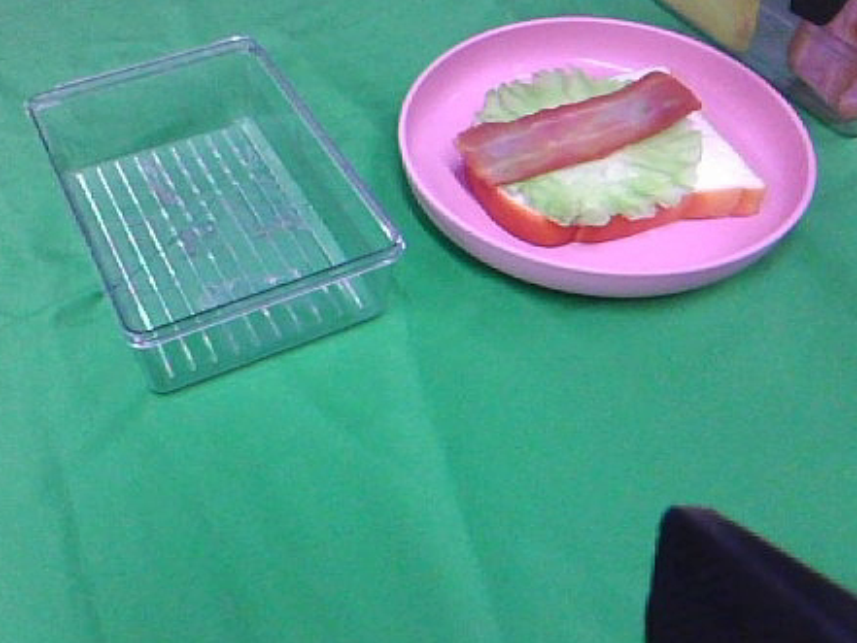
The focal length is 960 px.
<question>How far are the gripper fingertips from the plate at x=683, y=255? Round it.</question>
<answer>About 16 inches.</answer>
